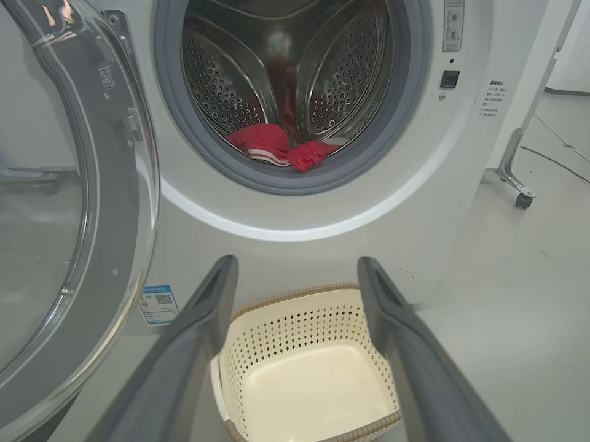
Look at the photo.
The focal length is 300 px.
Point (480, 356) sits 59.6 cm from the camera.
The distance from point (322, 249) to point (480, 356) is 42.4 cm.
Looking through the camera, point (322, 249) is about 50.8 cm away.
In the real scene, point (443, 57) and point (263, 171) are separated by 26.5 cm, point to point.
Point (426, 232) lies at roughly 50.4 cm from the camera.
